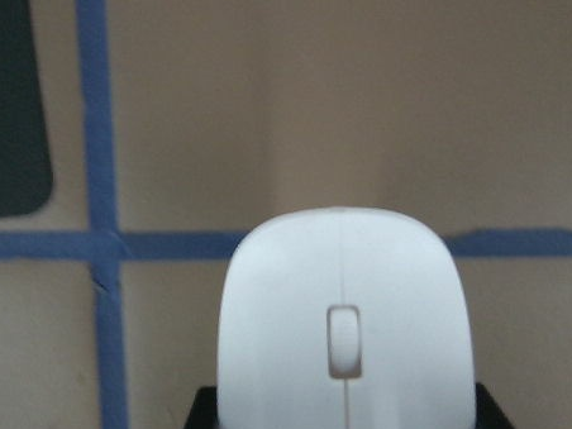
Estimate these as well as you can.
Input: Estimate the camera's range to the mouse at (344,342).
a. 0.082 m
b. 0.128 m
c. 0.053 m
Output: b
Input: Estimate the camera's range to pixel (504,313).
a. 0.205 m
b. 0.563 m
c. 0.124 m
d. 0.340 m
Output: a
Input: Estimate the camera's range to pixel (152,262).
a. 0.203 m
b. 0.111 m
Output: a
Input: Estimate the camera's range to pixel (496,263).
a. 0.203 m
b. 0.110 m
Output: a
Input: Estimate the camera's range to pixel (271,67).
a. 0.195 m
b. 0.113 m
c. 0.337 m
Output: a
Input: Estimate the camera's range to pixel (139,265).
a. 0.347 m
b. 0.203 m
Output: b
